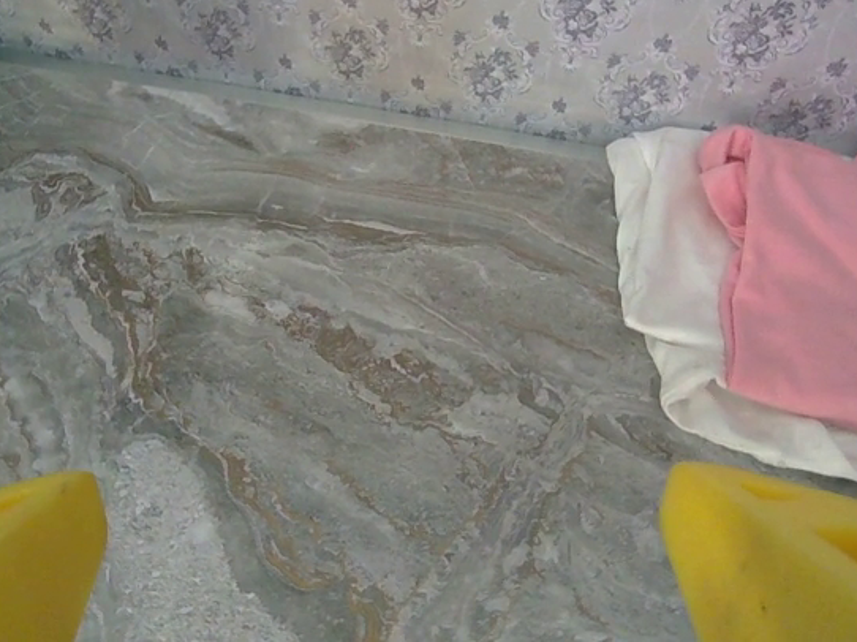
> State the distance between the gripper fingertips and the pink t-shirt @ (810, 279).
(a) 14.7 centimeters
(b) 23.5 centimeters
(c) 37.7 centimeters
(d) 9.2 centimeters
c
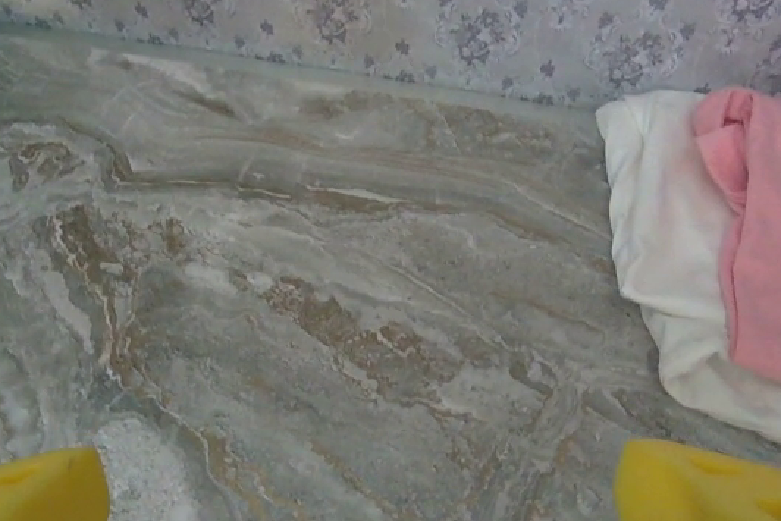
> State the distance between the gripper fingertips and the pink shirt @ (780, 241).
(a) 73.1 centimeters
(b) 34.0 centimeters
b
